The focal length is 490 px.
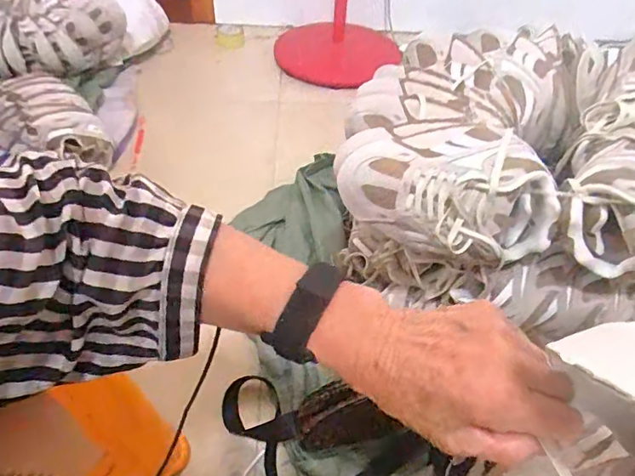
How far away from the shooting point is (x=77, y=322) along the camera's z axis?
0.288 meters

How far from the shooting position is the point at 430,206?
595 millimetres

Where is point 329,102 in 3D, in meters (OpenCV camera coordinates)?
(0.041, -0.454, 1.645)

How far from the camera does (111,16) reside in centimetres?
153.0

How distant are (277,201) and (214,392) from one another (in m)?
0.479

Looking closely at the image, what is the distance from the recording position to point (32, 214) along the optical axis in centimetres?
25.6

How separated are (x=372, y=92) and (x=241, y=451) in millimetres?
580

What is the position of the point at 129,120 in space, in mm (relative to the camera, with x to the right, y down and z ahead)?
(-526, -331, 1379)

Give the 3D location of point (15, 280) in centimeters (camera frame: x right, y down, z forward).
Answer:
(-14.9, 2.1, 24.3)

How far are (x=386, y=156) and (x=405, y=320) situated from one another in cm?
38.8

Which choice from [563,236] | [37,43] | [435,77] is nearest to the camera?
[563,236]

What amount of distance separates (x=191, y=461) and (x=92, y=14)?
136.4 cm

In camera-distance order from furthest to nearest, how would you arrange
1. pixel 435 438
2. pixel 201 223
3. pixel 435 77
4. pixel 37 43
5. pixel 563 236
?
pixel 37 43, pixel 435 77, pixel 563 236, pixel 201 223, pixel 435 438

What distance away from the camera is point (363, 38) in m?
1.615

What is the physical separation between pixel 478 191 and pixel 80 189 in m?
0.427

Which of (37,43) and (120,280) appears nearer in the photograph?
(120,280)

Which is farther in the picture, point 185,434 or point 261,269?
point 185,434

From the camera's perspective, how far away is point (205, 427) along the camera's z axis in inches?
30.87

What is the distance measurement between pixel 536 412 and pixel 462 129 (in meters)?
0.438

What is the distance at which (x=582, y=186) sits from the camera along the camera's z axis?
0.550m

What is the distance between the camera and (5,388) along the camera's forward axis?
29.1 cm

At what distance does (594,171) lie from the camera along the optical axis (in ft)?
1.814
